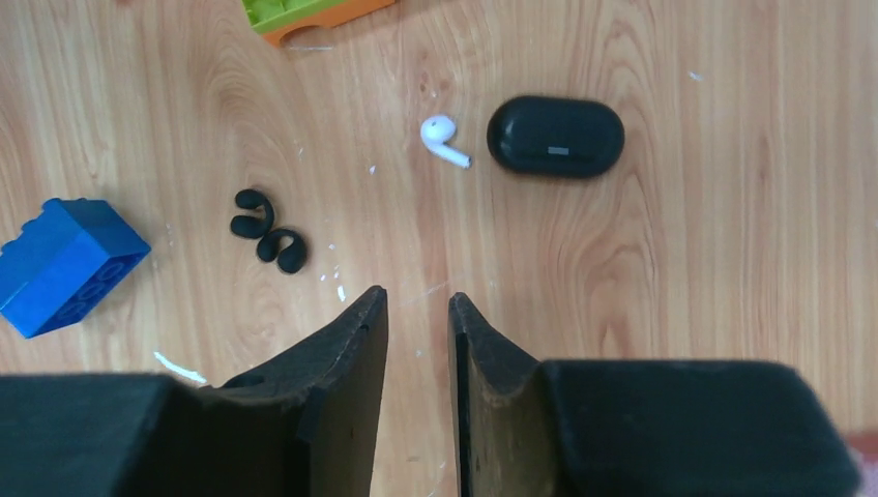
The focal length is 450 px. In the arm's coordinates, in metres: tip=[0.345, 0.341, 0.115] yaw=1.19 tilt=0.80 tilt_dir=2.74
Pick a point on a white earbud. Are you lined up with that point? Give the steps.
White earbud: pixel (437, 128)
Going straight down, the gripper lands at: (423, 265)
Gap right in the image ~ 0.008 m
Gap up in the image ~ 0.071 m
Image right, in the arm's axes = (cos(yaw), sin(yaw)) = (cos(1.19), sin(1.19)) = (0.372, 0.928)
Image up, in the arm's axes = (-sin(yaw), cos(yaw)) = (-0.928, 0.372)
Move = gap right * image right + gap up * image up = 0.008 * (0.372, 0.928) + 0.071 * (-0.928, 0.372) = (-0.063, 0.034) m
Goal = tip + move = (0.345, 0.341) + (-0.063, 0.034) = (0.282, 0.375) m
Length of the move = sqrt((-0.063)**2 + 0.034**2) = 0.072 m
Lined up (within 0.02 m)? 0.072 >= 0.02, so no
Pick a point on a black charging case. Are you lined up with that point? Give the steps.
Black charging case: pixel (556, 137)
Going straight down, the gripper lands at: (423, 265)
Gap right in the image ~ 0.066 m
Gap up in the image ~ 0.064 m
Image right, in the arm's axes = (cos(yaw), sin(yaw)) = (cos(1.19), sin(1.19)) = (0.372, 0.928)
Image up, in the arm's axes = (-sin(yaw), cos(yaw)) = (-0.928, 0.372)
Move = gap right * image right + gap up * image up = 0.066 * (0.372, 0.928) + 0.064 * (-0.928, 0.372) = (-0.035, 0.085) m
Goal = tip + move = (0.345, 0.341) + (-0.035, 0.085) = (0.310, 0.426) m
Length of the move = sqrt((-0.035)**2 + 0.085**2) = 0.092 m
Lined up (within 0.02 m)? 0.092 >= 0.02, so no
